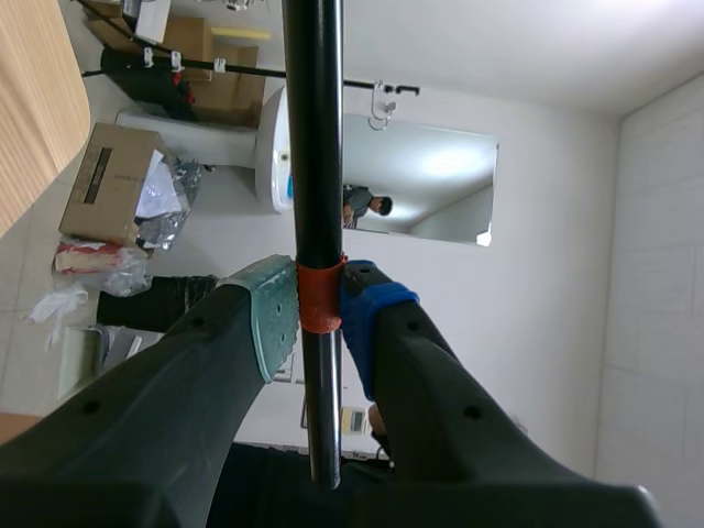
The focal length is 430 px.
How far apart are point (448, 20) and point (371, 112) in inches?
24.88

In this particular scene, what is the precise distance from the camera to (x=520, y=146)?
231.5 centimetres

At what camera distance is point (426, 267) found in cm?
227.8

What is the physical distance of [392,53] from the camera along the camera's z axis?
2027mm

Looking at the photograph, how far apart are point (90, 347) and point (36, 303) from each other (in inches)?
17.07

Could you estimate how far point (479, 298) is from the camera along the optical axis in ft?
7.491

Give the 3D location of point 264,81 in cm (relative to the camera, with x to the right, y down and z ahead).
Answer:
(-47.9, -90.9, 216.9)

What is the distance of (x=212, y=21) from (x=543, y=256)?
6.511 feet

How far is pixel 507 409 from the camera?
7.426 ft

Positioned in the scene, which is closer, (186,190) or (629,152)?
(186,190)

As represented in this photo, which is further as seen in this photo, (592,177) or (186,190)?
(592,177)

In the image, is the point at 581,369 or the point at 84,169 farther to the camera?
the point at 581,369

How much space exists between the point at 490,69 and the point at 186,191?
153.2cm

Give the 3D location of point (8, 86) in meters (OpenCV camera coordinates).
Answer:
(-0.248, -0.124, 0.300)

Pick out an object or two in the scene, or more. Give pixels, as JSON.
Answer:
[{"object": "rod", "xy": [312, 166]}]

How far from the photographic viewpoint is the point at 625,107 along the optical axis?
2.226 metres

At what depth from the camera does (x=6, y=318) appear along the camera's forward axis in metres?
1.336

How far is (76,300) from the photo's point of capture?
169.2 cm
